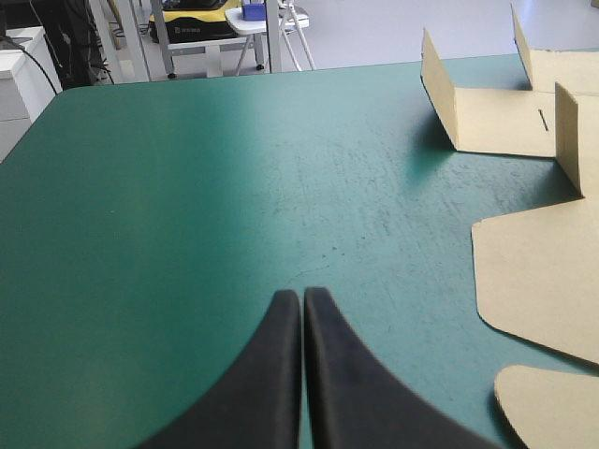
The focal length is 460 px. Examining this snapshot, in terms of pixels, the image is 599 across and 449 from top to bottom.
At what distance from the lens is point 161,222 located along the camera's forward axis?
45.2 centimetres

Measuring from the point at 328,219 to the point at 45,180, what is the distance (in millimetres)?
324

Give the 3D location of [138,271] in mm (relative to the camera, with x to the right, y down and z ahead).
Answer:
(-135, 60, 399)

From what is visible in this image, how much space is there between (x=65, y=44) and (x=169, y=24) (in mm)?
881

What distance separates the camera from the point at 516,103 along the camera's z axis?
618 mm

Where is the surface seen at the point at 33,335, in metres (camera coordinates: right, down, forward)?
(-0.197, 0.100, 0.350)

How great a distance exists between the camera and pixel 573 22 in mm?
2927

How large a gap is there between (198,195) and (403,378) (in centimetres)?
27.9

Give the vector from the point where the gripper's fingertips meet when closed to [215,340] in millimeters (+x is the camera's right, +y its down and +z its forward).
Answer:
(-60, 69, 218)

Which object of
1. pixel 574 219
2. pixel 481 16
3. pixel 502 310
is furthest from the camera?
pixel 481 16

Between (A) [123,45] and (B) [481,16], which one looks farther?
(B) [481,16]

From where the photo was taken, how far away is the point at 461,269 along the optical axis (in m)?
0.381

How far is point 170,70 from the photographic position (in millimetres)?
2814

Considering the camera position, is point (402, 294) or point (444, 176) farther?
point (444, 176)

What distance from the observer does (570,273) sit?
1.220ft

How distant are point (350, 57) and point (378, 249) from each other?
248.9 centimetres

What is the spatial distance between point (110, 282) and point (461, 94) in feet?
1.686

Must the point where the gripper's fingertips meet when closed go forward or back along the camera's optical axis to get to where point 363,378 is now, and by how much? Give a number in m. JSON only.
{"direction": "back", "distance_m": 0.044}

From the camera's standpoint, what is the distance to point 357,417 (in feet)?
0.211

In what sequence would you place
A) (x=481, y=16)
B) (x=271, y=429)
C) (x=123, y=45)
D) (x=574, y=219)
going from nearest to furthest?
(x=271, y=429)
(x=574, y=219)
(x=123, y=45)
(x=481, y=16)

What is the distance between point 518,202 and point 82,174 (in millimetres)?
464

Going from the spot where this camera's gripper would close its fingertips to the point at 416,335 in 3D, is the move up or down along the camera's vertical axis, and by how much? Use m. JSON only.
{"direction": "down", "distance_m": 0.064}

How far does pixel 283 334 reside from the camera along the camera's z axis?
92 millimetres

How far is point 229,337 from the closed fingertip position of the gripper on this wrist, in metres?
0.235

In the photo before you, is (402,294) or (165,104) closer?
(402,294)

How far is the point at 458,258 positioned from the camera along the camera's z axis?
0.391m

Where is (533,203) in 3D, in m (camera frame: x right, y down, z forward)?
(0.227, 0.002, 0.446)
